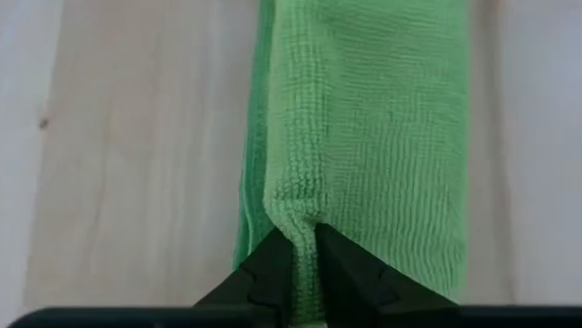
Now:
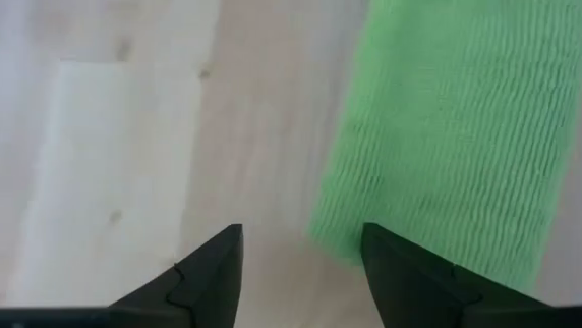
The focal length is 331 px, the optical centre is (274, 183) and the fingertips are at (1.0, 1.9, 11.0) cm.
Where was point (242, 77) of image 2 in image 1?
[91, 126]
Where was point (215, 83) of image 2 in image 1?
[58, 133]
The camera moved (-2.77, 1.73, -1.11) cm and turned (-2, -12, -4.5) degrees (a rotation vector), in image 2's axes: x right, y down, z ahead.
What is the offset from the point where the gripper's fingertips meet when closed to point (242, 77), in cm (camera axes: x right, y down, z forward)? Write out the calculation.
In image 1: (91, 126)
Lens distortion: small
With the camera's turn undone = (91, 126) rotated by (2, 12, 4.5) degrees = (177, 109)
Parallax in x = 177 - 242 = -65 px
Pixels from centre = 177 - 274 = -97 px
Depth = (focal length · move right - pixels from centre · move ahead) / parallax = (331 · (-2.77) - (-97) · (-1.11)) / (-65) = (-916.87 - 107.67) / (-65) = -1024.54 / (-65) = 15.8 cm
Right of the camera = (x - centre x) · depth / focal length = (242 - 274) · 15.8 / 331 = -1.5 cm
Down from the camera = (y - centre y) · depth / focal length = (77 - 183) · 15.8 / 331 = -5.1 cm
From the fingertips = (right, down, depth) - fingertips = (-1.5, -5.1, 15.8) - (1.0, 1.9, 11.0) = (-2.5, -7.0, 4.8) cm
Between the fingers? no
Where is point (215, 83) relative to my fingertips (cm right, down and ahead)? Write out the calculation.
In image 1: (58, 133)
Lens distortion: small
With the camera's turn undone = (58, 133) rotated by (2, 12, 4.5) degrees = (149, 114)
Parallax in x = 149 - 215 = -66 px
Pixels from centre = 149 - 274 = -125 px
Depth = (focal length · move right - pixels from centre · move ahead) / parallax = (331 · (-2.77) - (-125) · (-1.11)) / (-66) = (-916.87 - 138.75) / (-66) = -1055.62 / (-66) = 16.0 cm
Right of the camera = (x - centre x) · depth / focal length = (215 - 274) · 16.0 / 331 = -2.9 cm
Down from the camera = (y - centre y) · depth / focal length = (83 - 183) · 16.0 / 331 = -4.8 cm
From the fingertips = (right, down, depth) - fingertips = (-2.9, -4.8, 16.0) - (1.0, 1.9, 11.0) = (-3.9, -6.7, 5.0) cm
Between the fingers? no
